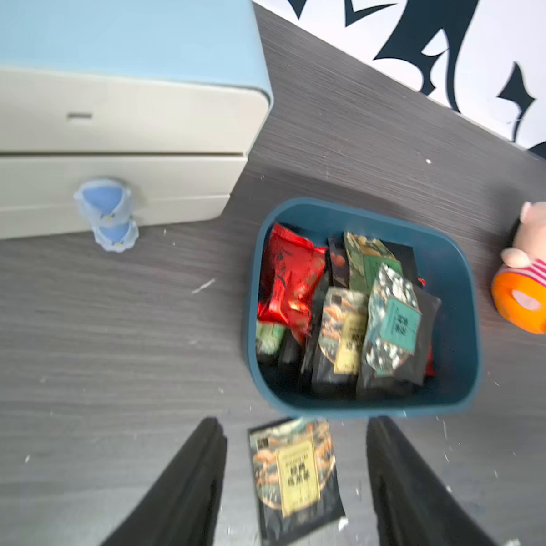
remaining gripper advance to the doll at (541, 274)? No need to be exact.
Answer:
About 0.28 m.
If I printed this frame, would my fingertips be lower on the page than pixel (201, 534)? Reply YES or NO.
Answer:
NO.
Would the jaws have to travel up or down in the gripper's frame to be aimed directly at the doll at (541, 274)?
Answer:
Down.
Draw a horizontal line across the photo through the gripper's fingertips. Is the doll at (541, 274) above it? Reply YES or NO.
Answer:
YES.
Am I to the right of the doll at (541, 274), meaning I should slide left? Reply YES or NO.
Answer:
NO.
